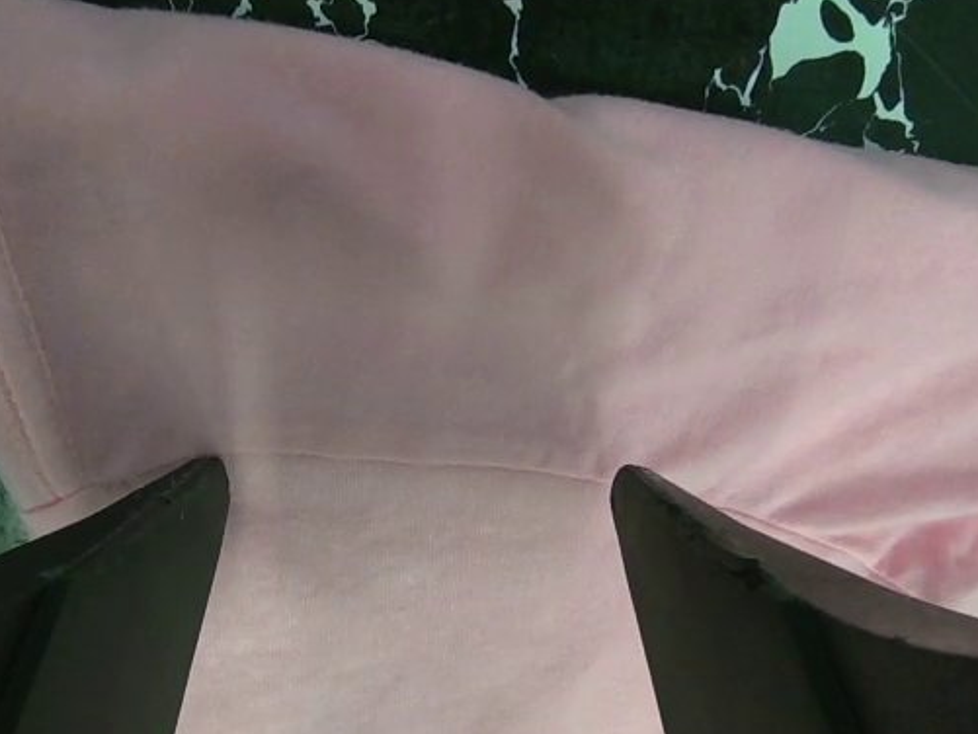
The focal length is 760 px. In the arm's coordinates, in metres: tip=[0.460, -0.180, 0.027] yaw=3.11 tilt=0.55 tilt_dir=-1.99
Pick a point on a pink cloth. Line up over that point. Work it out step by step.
Pink cloth: at (436, 295)
Spot straight below the gripper: (410, 466)
Gap right in the picture ≈ 0.004 m
Gap up in the picture ≈ 0.037 m
Picture right, in the arm's axes = (cos(yaw), sin(yaw)) = (cos(3.11), sin(3.11)) = (-1.000, 0.032)
Picture up, in the arm's axes = (-sin(yaw), cos(yaw)) = (-0.032, -1.000)
Move = gap right × picture right + gap up × picture up = 0.004 × (-1.000, 0.032) + 0.037 × (-0.032, -1.000) = (-0.005, -0.037) m
Target = tip + move = (0.460, -0.180) + (-0.005, -0.037) = (0.455, -0.217) m
Length of the move = √((-0.005)² + (-0.037)²) = 0.037 m
Lined up before the move (within 0.02 m)? 0.037 ≥ 0.02, so no
